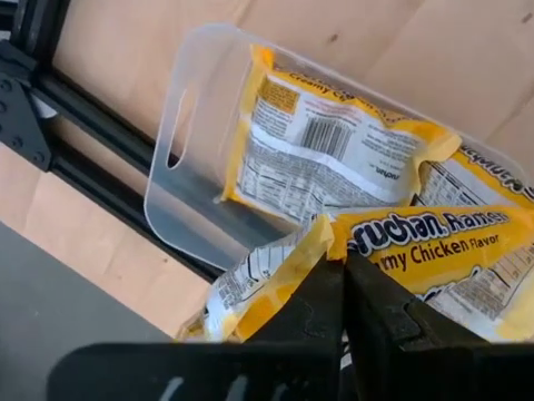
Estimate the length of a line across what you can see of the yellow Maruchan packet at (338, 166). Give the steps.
True size ≈ 12.6 cm
Edges: (238, 121), (407, 197)
Apparent size = √((407 − 238)² + (197 − 121)²) = 185 px
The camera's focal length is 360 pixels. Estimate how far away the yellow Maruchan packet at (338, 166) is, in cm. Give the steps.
Distance = focal length × true size ÷ apparent size = 360 × 12.6 ÷ 185 = 24.5 cm
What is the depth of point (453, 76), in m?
0.236
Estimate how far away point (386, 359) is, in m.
0.065
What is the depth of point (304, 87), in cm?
21.9
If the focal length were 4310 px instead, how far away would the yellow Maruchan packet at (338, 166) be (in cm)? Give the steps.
Distance = focal length × true size ÷ apparent size = 4310 × 12.6 ÷ 185 = 293.5 cm
